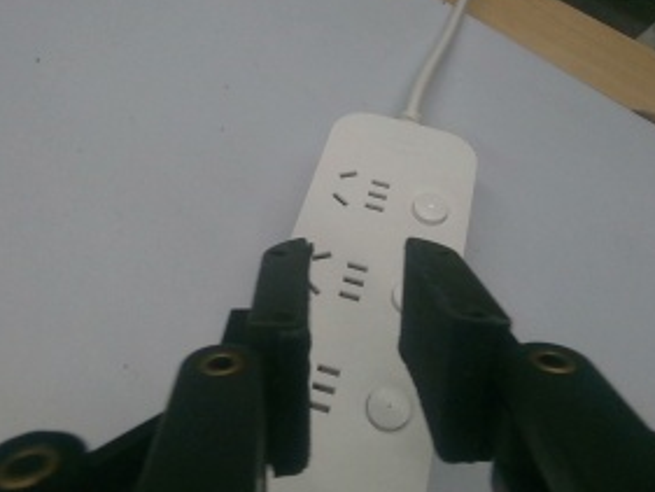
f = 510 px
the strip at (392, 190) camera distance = 208 mm
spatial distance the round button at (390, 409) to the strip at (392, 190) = 89 mm
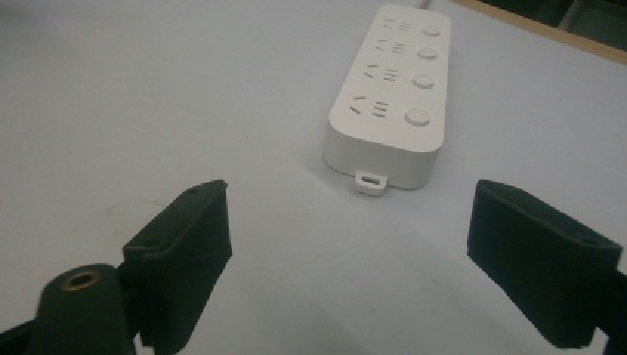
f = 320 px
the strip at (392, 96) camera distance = 199 mm
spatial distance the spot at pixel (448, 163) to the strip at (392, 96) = 58 mm
